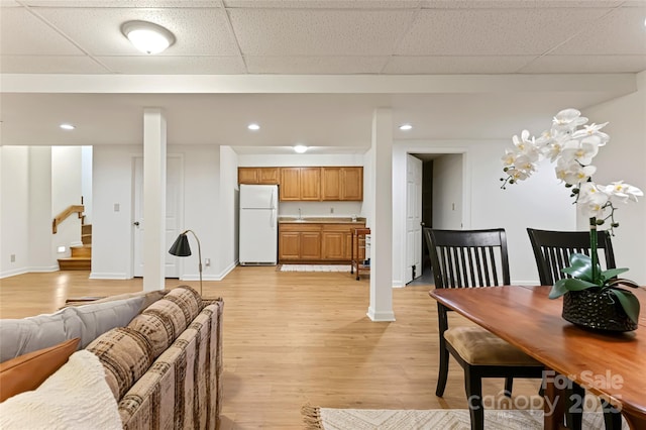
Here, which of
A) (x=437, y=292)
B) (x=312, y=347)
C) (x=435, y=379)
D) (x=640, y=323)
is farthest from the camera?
(x=312, y=347)

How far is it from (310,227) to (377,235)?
3257mm

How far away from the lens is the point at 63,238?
560cm

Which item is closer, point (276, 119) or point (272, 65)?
point (272, 65)

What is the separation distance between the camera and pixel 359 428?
152cm

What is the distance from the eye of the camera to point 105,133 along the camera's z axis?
401 cm

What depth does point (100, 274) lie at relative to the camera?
4.71m

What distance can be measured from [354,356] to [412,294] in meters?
1.98

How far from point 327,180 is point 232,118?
3.27 metres

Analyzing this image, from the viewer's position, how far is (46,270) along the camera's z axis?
518 cm

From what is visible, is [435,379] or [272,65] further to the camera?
[272,65]

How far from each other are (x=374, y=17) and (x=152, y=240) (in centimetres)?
266

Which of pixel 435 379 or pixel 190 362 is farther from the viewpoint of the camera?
pixel 435 379

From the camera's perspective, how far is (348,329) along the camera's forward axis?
276 cm

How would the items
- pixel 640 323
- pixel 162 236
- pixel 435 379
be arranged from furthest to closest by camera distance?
1. pixel 162 236
2. pixel 435 379
3. pixel 640 323

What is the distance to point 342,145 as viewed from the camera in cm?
466

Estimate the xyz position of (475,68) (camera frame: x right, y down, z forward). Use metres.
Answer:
(1.29, -1.24, 2.49)

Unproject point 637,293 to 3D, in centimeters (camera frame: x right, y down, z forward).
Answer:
(155, 39, 146)

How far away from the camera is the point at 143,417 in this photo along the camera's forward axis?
2.49 ft

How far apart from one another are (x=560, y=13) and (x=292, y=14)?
1.63 metres

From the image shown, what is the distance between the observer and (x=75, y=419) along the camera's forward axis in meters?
0.58

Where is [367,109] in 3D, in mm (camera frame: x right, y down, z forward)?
(462, -1084, 3027)

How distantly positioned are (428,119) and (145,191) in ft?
10.2
